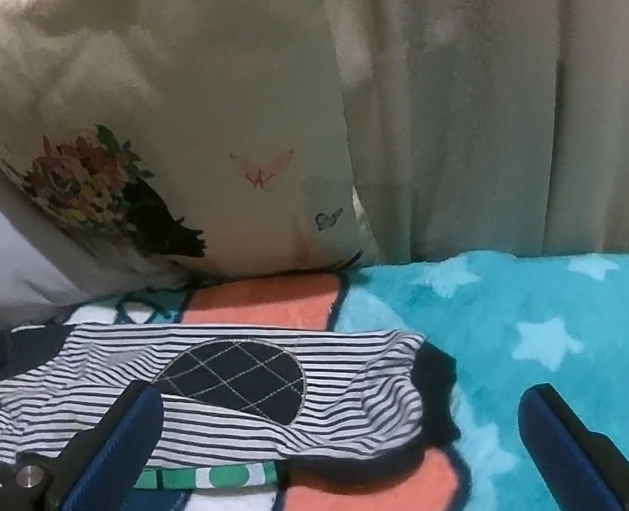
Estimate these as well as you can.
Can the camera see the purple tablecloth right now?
No.

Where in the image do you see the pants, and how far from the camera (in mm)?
x=277, y=393, 277 mm

